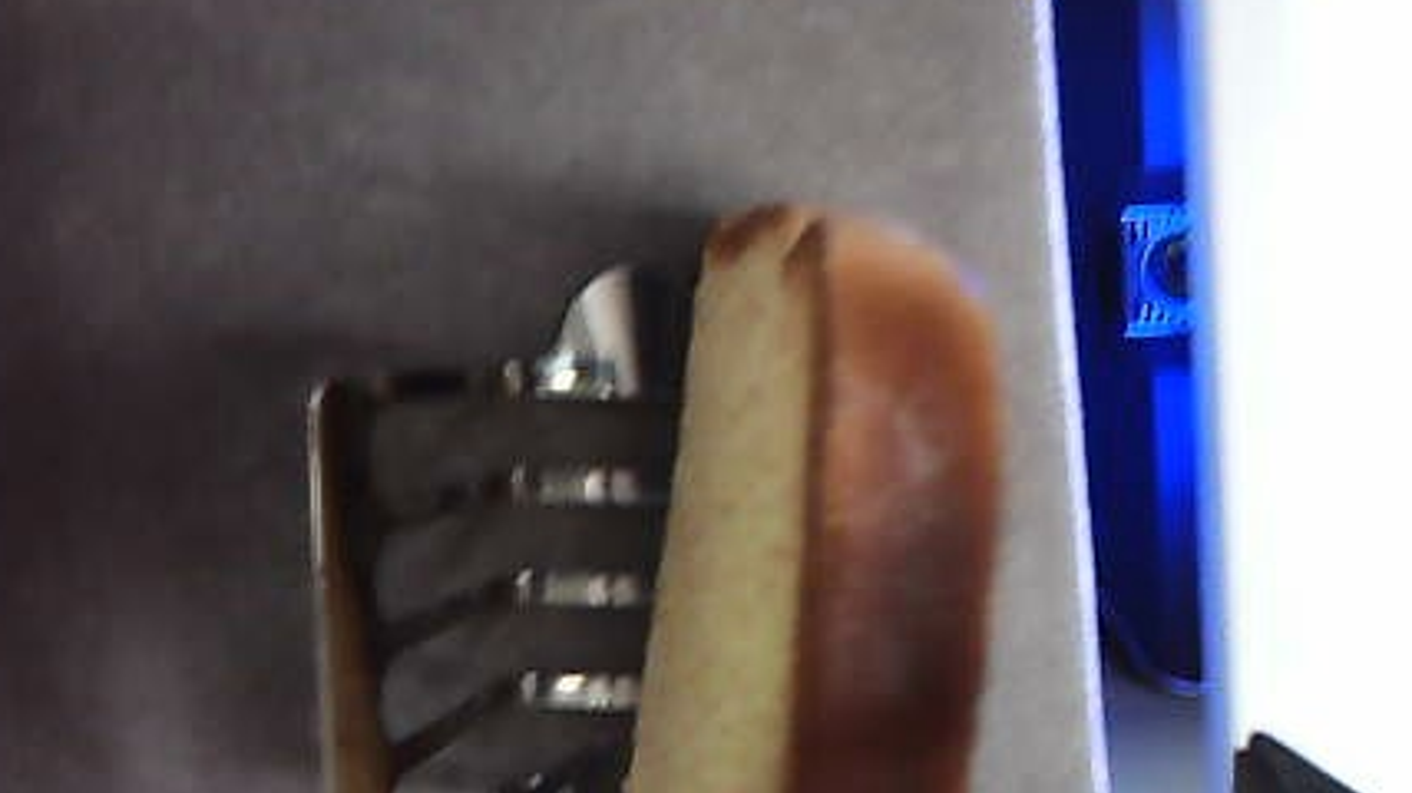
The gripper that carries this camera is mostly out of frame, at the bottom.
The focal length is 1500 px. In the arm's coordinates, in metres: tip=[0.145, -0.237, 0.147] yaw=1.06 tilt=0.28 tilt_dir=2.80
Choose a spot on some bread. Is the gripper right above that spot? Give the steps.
Bread: pixel (825, 685)
Where the gripper would land: (934, 758)
Gap right in the picture ≈ -0.010 m
Gap up in the picture ≈ 0.007 m
Picture right, in the arm's axes = (cos(yaw), sin(yaw)) = (cos(1.06), sin(1.06)) = (0.489, 0.872)
Picture up, in the arm's axes = (-sin(yaw), cos(yaw)) = (-0.872, 0.489)
Move = gap right × picture right + gap up × picture up = -0.010 × (0.489, 0.872) + 0.007 × (-0.872, 0.489) = (-0.011, -0.005) m
Target = tip + move = (0.145, -0.237) + (-0.011, -0.005) = (0.134, -0.242) m
Length of the move = √((-0.011)² + (-0.005)²) = 0.012 m
Lined up (within 0.02 m)? 0.012 < 0.02, so yes
